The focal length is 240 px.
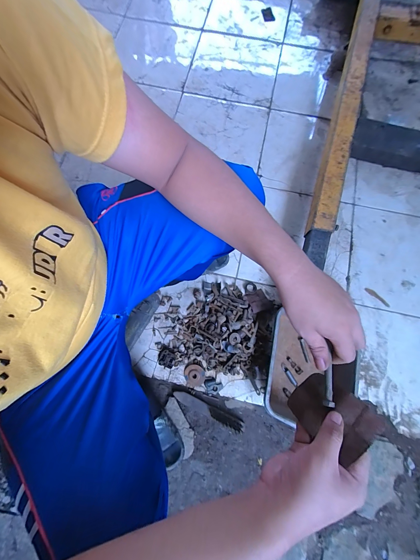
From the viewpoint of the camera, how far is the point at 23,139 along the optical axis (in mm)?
190

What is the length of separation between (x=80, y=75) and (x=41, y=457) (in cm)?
42.3

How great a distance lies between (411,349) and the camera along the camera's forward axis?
0.79m

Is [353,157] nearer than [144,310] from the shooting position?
No

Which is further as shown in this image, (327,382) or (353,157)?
(353,157)

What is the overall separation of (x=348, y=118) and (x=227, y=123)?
459mm

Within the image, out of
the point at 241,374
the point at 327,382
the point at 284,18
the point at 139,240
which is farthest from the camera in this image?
the point at 284,18

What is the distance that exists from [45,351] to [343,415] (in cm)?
37.6

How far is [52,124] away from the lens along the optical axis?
0.20 m

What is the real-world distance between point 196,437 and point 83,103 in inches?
32.88

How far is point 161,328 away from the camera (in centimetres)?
81.8

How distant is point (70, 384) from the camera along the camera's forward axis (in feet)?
1.21

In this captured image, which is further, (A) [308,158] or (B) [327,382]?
(A) [308,158]

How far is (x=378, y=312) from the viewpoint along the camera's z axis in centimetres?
82.7

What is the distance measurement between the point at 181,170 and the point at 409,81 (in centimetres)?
138.1

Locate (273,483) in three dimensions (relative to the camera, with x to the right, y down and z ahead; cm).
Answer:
(7.1, 22.7, 26.4)

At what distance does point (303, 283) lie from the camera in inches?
11.63

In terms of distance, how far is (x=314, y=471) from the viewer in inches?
9.67

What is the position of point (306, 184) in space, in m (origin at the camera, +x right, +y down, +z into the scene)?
(0.383, -0.382, 0.939)

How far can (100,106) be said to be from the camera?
22.3 centimetres

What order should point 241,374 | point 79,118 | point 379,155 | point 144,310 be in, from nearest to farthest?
1. point 79,118
2. point 144,310
3. point 241,374
4. point 379,155

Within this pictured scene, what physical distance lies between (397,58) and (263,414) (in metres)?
1.64

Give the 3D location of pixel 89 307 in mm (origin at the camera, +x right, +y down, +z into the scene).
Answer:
(-185, 43, 361)
